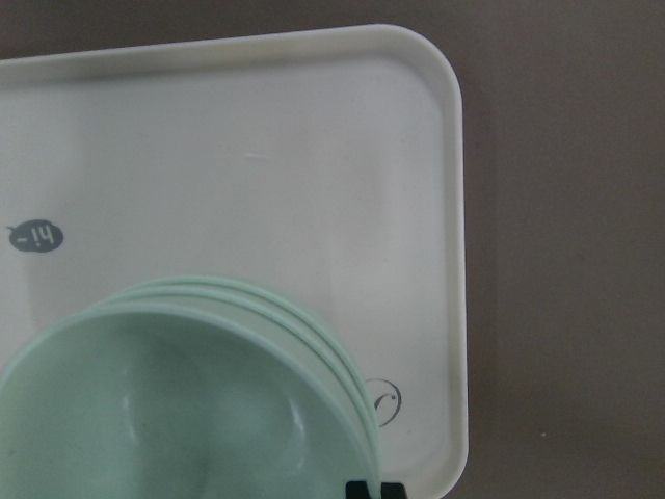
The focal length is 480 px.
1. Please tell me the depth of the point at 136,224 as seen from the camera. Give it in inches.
About 9.0 inches.
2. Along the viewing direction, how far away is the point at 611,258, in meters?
Maybe 0.215 meters.
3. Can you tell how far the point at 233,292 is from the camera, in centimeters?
22.6 centimeters or so.
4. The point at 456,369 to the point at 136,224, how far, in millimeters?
Just about 166 millimeters.
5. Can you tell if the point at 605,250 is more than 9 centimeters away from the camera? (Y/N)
Y
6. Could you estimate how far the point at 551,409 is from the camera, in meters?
Roughly 0.230 meters from the viewpoint.
